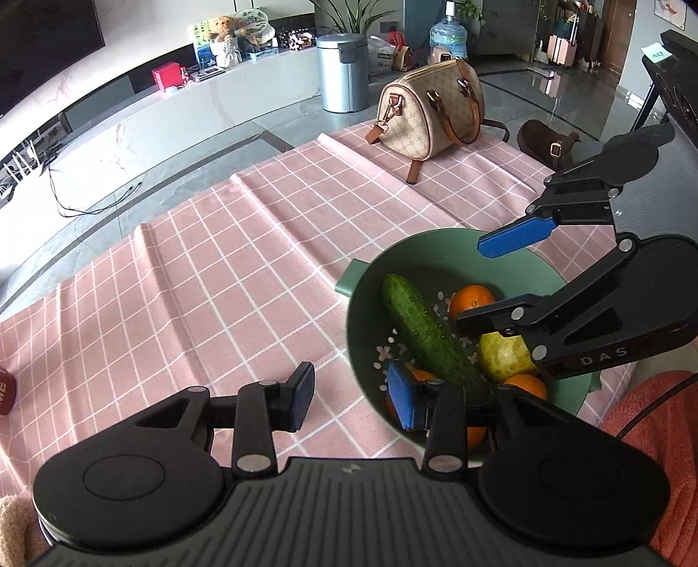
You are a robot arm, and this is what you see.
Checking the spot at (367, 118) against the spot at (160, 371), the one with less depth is the spot at (160, 371).
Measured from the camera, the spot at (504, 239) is 18.9 centimetres away.
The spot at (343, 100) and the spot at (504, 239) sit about 149.7 centimetres from each other.
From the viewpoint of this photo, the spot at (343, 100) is 138.4 centimetres away.
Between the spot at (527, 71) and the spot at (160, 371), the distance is 345.8 centimetres.
